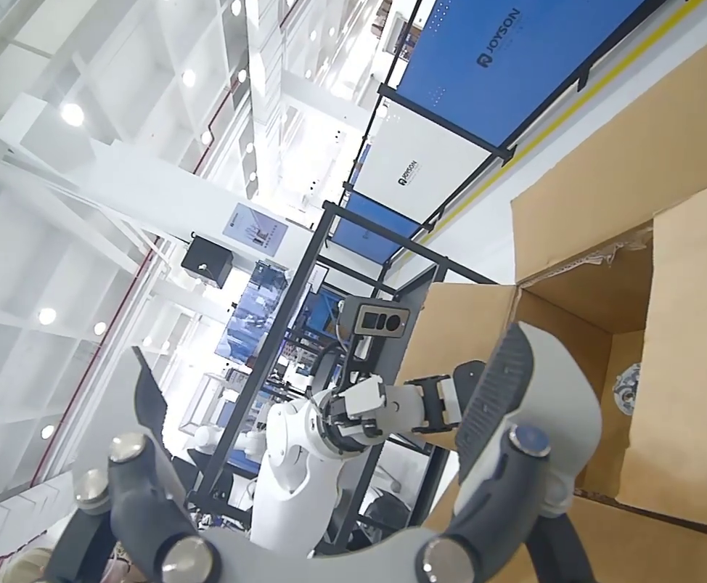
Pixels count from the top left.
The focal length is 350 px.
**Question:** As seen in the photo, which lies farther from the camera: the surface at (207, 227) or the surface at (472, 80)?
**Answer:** surface at (207, 227)

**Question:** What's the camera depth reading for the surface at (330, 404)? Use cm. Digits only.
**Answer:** 33.4

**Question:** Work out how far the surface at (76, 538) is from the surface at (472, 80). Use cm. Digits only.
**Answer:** 263.4

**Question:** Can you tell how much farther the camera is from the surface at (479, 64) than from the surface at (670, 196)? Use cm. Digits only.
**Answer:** 182.1

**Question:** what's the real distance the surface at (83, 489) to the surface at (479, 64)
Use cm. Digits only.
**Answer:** 257.7

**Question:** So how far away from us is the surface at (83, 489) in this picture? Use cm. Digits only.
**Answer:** 6.7

